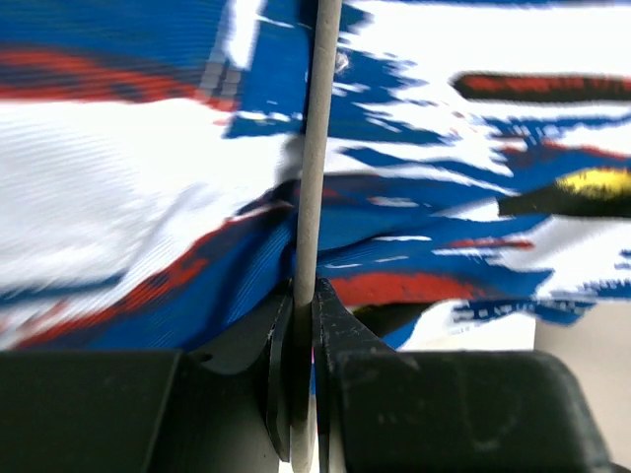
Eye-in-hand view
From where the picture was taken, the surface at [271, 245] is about 13.3 centimetres away.
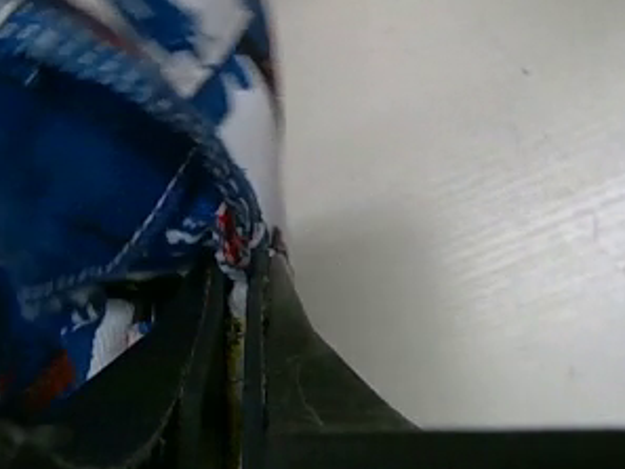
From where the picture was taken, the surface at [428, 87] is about 37.2 centimetres away.
